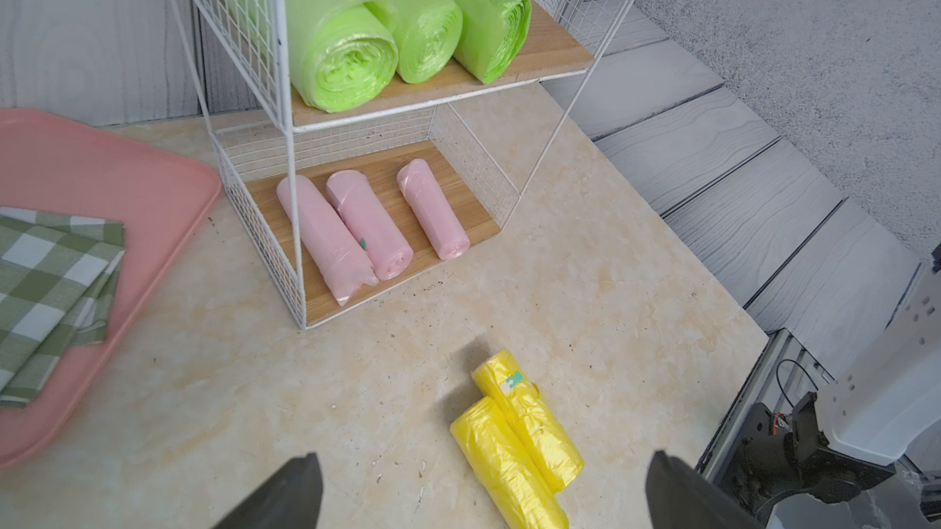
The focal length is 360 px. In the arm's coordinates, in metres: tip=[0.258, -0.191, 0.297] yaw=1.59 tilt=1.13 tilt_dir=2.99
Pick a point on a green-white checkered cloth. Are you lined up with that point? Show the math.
Green-white checkered cloth: at (67, 252)
Where the gripper would land if it went straight down: (363, 521)
Offset right in the image ≈ -0.292 m
Offset up in the image ≈ 0.184 m
Image right, in the arm's axes = (cos(yaw), sin(yaw)) = (cos(1.59), sin(1.59)) = (-0.019, 1.000)
Image up, in the arm's axes = (-sin(yaw), cos(yaw)) = (-1.000, -0.019)
Move = offset right × image right + offset up × image up = -0.292 × (-0.019, 1.000) + 0.184 × (-1.000, -0.019) = (-0.178, -0.295) m
Goal = tip + move = (0.258, -0.191) + (-0.178, -0.295) = (0.080, -0.486) m
Length of the move = √((-0.178)² + (-0.295)²) = 0.345 m
Lined up (within 0.02 m)? 0.345 ≥ 0.02, so no
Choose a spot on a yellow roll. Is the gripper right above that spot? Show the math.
Yellow roll: at (506, 470)
Where the gripper would land if it went straight down: (363, 521)
Offset right in the image ≈ 0.117 m
Offset up in the image ≈ 0.036 m
Image right, in the arm's axes = (cos(yaw), sin(yaw)) = (cos(1.59), sin(1.59)) = (-0.019, 1.000)
Image up, in the arm's axes = (-sin(yaw), cos(yaw)) = (-1.000, -0.019)
Move = offset right × image right + offset up × image up = 0.117 × (-0.019, 1.000) + 0.036 × (-1.000, -0.019) = (-0.038, 0.116) m
Goal = tip + move = (0.258, -0.191) + (-0.038, 0.116) = (0.220, -0.075) m
Length of the move = √((-0.038)² + 0.116²) = 0.122 m
Lined up (within 0.02 m)? 0.122 ≥ 0.02, so no
